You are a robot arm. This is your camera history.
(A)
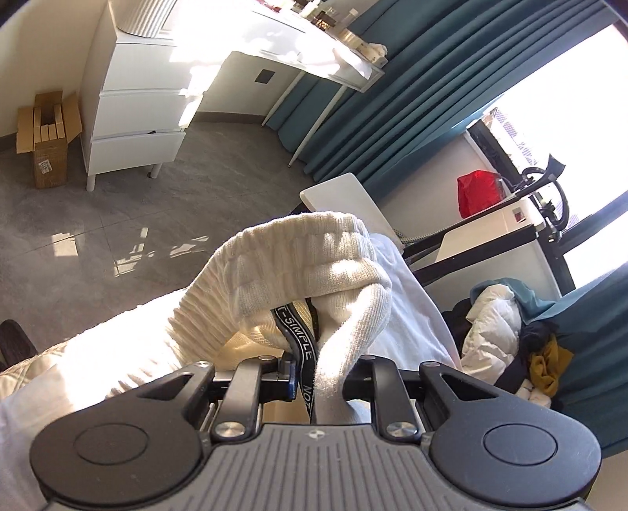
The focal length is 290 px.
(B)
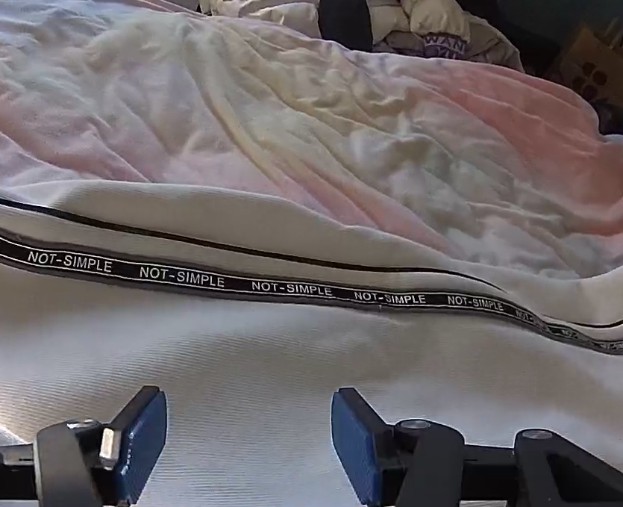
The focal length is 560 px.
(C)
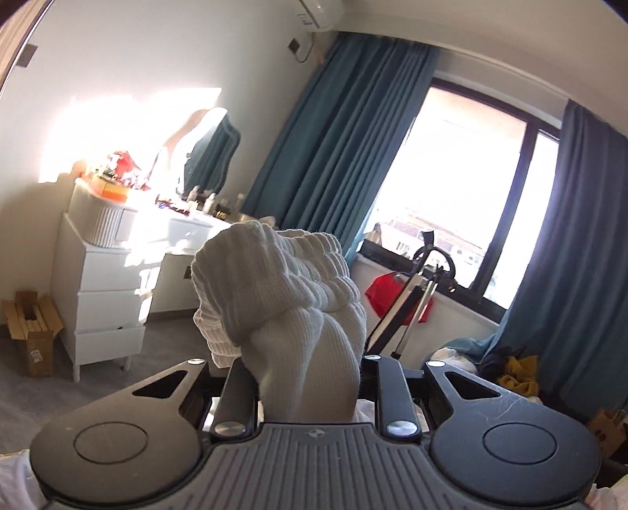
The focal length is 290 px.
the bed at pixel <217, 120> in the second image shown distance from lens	42 cm.
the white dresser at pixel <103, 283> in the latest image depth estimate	83 cm.
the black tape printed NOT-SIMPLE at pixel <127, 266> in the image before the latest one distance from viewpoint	24 cm.
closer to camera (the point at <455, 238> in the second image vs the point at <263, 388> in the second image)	The point at <263, 388> in the second image.
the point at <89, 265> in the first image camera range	72 cm.
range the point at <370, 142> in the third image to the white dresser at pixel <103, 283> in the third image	158 cm.
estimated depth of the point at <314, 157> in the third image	183 cm.
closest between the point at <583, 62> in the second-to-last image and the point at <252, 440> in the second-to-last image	The point at <252, 440> in the second-to-last image.
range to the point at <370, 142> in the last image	164 cm.
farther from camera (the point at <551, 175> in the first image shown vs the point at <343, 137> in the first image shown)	The point at <343, 137> in the first image shown.
